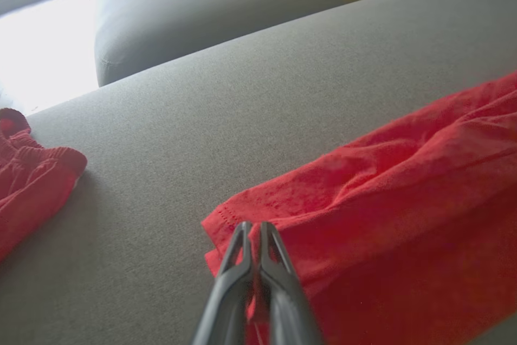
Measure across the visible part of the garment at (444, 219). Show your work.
Real size ≈ 13.6 cm
Edges: (395, 120), (496, 322)
Size in pixels = √((496 - 395)² + (322 - 120)²) = 226 px
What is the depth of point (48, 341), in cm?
15.1
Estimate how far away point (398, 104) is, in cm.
22.7
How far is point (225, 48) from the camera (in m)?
0.348
